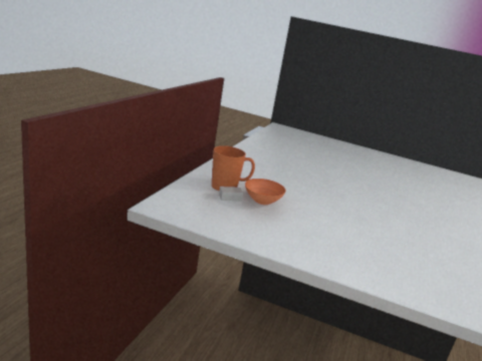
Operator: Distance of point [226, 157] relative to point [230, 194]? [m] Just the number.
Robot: 0.09
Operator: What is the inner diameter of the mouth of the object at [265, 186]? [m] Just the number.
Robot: 0.11
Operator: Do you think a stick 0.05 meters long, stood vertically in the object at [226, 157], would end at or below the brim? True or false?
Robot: True.
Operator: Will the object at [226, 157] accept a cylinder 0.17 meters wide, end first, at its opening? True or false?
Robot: False.
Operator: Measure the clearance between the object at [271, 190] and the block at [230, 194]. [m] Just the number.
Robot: 0.01
